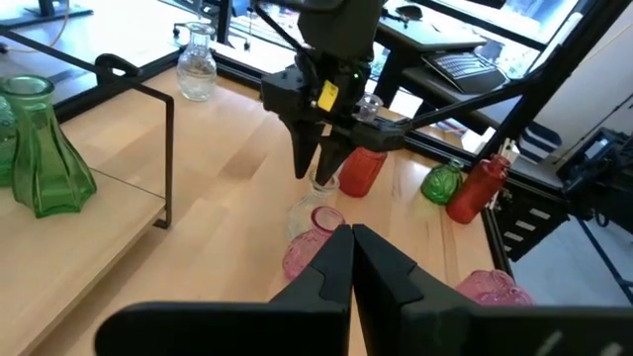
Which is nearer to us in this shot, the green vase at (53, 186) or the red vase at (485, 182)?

green vase

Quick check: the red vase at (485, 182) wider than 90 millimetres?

nope

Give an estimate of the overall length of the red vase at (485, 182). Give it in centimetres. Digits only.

13.7

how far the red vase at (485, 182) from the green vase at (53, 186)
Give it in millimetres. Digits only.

585

